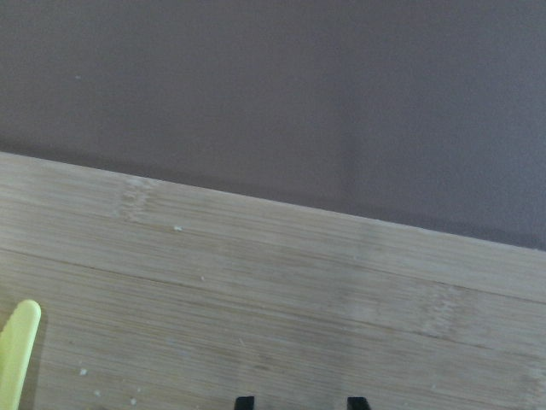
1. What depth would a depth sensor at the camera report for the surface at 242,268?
170 millimeters
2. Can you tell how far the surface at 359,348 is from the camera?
167 millimeters
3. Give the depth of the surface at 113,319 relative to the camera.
172 millimeters
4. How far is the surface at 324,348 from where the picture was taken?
168 millimeters
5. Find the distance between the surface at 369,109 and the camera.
182 millimeters
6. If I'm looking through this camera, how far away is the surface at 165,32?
188 millimeters
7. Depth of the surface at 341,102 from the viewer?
183 millimeters
